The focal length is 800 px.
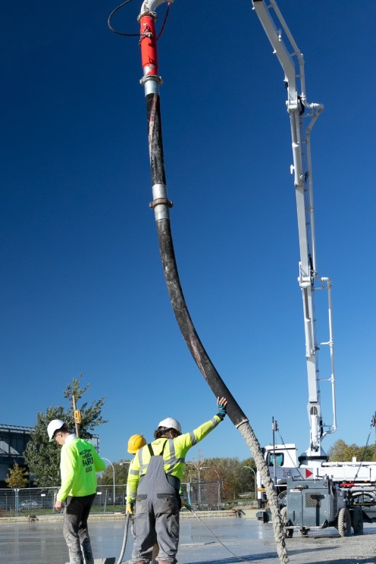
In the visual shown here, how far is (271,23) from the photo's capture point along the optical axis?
60.4 feet

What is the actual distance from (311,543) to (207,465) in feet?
179

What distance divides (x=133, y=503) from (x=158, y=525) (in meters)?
1.83

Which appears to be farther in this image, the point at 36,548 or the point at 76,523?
the point at 36,548

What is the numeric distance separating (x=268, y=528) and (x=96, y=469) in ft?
35.0

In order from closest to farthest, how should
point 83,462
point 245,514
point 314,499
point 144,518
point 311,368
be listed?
point 144,518, point 83,462, point 314,499, point 311,368, point 245,514

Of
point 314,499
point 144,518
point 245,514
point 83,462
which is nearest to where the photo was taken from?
point 144,518

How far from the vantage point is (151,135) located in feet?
26.4

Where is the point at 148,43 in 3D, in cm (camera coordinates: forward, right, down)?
(820, -41, -249)

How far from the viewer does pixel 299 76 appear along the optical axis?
2053 cm

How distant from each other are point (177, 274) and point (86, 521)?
3.04 m

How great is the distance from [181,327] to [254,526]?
13.7 meters

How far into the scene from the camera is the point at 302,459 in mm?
21259

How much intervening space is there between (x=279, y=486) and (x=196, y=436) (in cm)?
1366

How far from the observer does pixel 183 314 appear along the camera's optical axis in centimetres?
755

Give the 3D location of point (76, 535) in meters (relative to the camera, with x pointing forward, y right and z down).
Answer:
(8.59, -1.16, 2.65)

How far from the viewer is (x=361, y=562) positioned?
960 cm

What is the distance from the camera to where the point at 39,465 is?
40.2m

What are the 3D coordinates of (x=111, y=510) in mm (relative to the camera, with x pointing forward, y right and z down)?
(32807, -3062, 9161)

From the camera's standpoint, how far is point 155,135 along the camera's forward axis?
26.4 feet

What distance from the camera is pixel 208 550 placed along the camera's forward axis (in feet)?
40.9

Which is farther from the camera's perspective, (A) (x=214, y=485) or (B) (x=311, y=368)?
(A) (x=214, y=485)
